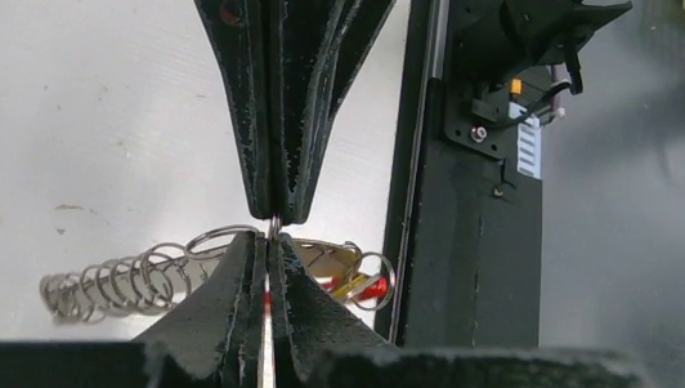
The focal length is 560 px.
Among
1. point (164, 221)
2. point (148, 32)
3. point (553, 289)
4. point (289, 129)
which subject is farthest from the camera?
point (553, 289)

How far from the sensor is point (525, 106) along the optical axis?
582 mm

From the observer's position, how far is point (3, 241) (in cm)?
32.2

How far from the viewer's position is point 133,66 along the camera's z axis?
0.40 meters

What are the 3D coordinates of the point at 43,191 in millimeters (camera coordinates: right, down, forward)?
(-194, -1, 342)

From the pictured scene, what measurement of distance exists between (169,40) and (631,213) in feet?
1.62

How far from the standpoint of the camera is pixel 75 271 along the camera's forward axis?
1.110ft

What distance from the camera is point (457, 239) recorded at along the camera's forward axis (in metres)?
0.49

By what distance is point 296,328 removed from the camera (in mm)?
84

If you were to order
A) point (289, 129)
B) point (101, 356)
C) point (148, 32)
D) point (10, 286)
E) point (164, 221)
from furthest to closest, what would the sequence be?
1. point (148, 32)
2. point (164, 221)
3. point (10, 286)
4. point (289, 129)
5. point (101, 356)

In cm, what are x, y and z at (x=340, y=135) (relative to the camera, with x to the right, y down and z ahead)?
(-0.3, -4.8, 46.5)

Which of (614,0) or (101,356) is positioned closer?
(101,356)

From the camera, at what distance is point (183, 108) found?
40.5cm

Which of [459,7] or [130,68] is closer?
[130,68]

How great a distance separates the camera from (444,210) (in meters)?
0.50

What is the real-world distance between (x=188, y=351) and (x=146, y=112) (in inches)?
13.81

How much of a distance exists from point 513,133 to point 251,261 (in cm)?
48.6

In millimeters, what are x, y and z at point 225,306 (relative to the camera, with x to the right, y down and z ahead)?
(-19, 18, 92)

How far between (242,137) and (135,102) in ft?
0.97

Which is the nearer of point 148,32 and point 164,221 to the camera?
point 164,221

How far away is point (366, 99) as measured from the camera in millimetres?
490

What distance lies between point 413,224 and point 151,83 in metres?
0.24

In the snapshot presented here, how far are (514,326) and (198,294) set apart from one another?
442 mm
